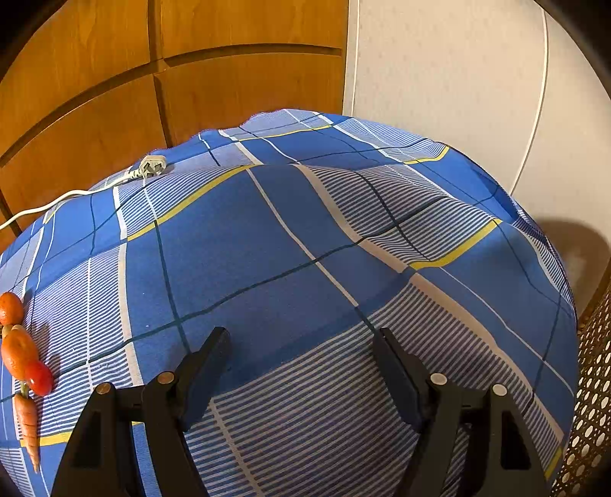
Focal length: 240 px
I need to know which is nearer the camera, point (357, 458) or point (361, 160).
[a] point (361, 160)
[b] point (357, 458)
[b]
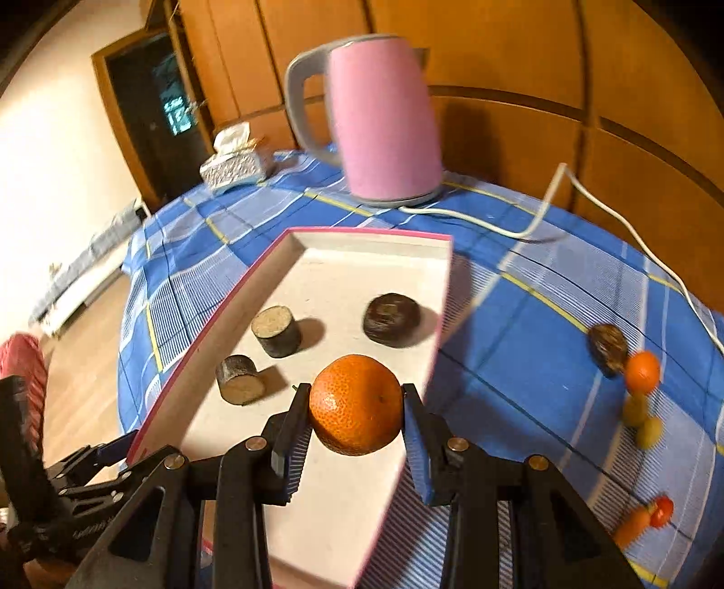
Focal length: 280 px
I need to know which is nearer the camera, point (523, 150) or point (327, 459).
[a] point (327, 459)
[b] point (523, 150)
[a]
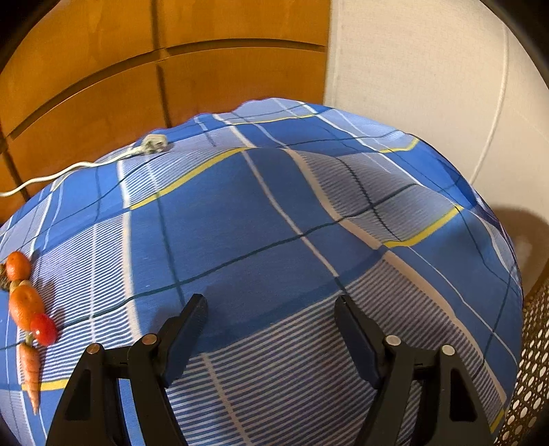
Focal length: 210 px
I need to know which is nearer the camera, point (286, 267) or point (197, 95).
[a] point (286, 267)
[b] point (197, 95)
[a]
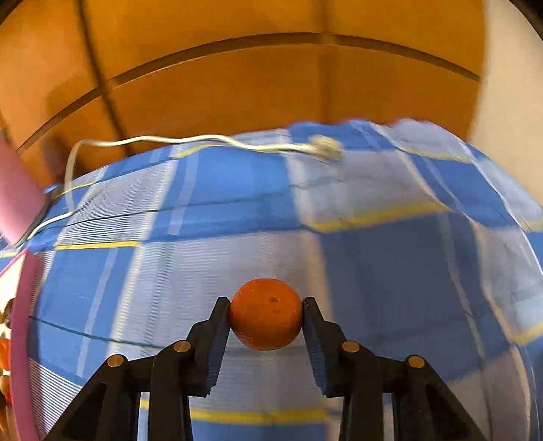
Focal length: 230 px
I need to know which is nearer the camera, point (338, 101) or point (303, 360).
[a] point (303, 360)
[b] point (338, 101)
[a]
